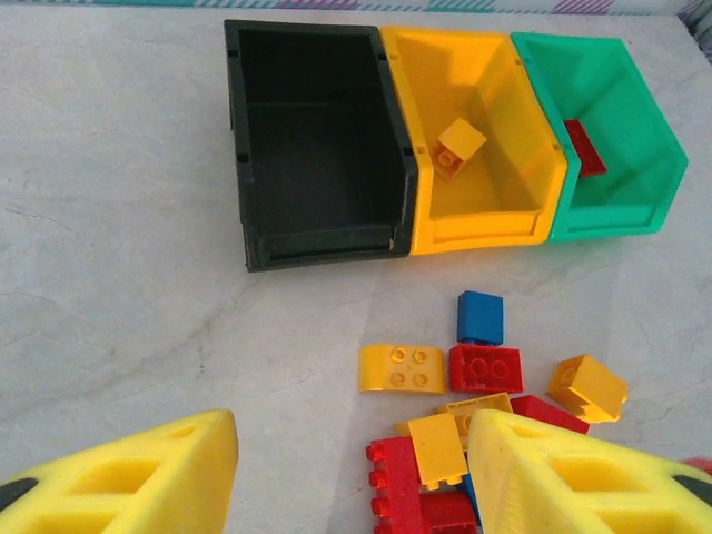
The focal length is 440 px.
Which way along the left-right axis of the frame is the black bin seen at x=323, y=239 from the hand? left
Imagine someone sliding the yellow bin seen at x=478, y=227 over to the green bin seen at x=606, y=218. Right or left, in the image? right
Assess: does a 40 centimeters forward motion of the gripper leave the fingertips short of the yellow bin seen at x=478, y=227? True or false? false
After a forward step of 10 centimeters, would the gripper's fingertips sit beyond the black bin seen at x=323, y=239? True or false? false
